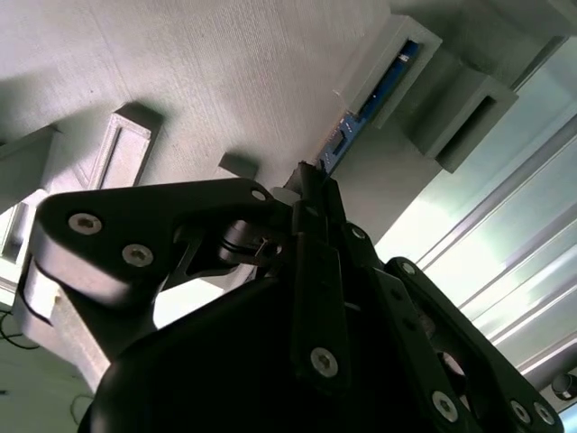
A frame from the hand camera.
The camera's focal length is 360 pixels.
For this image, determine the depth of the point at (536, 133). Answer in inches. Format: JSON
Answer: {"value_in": 6.3}
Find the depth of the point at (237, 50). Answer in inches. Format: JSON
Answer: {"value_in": 5.5}
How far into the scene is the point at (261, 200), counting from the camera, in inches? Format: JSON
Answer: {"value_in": 4.6}
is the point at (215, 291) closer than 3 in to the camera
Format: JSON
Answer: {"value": false}
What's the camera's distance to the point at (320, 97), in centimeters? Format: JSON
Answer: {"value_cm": 14.9}
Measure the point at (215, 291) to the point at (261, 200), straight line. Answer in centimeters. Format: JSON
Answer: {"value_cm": 11.6}
